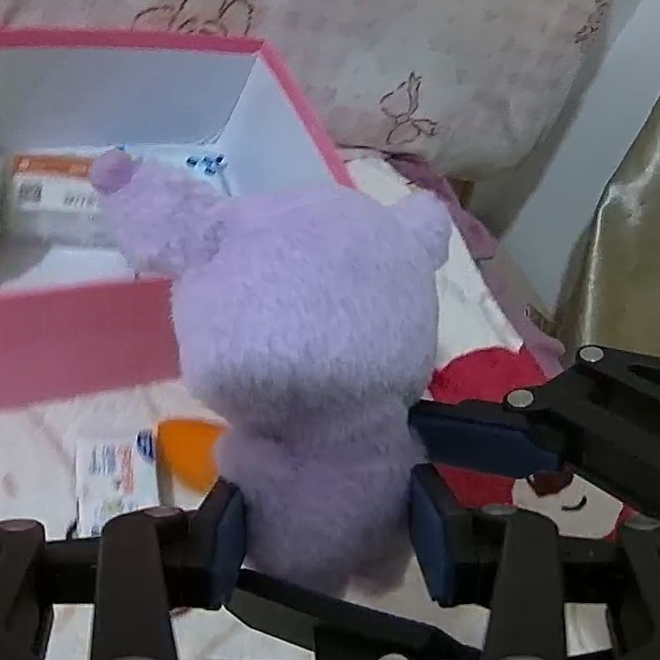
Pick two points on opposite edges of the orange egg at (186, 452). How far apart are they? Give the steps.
Actual size ~ 3.7 cm
Opposite edges: (182, 484), (191, 419)
Size in the image = sqrt((191 - 182)**2 + (484 - 419)**2) = 66 px
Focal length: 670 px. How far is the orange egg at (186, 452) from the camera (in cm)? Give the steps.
Distance = focal length * actual size / size in the image = 670 * 3.7 / 66 = 37.6 cm
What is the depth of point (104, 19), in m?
0.39
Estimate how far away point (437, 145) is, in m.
0.61
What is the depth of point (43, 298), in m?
0.27
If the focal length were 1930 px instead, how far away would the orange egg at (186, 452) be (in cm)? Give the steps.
Distance = focal length * actual size / size in the image = 1930 * 3.7 / 66 = 108.2 cm
